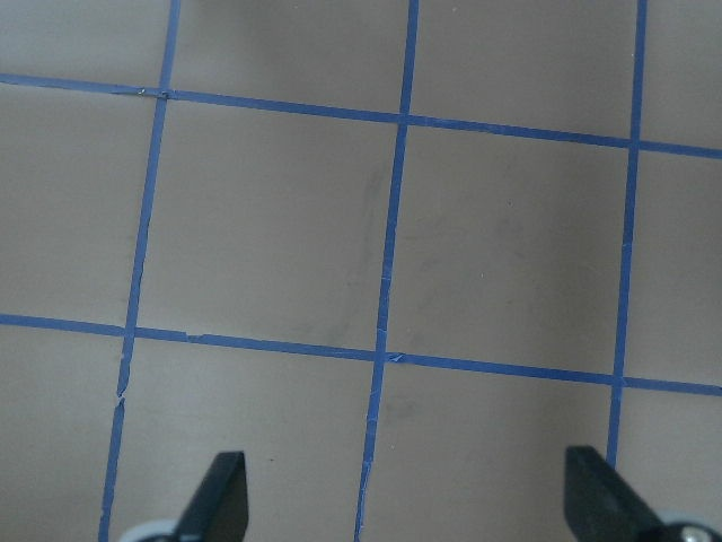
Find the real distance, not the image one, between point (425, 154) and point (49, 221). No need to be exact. 15 inches
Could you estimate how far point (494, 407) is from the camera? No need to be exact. 20 inches
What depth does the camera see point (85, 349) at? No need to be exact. 20 inches
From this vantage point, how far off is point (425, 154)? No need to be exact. 20 inches
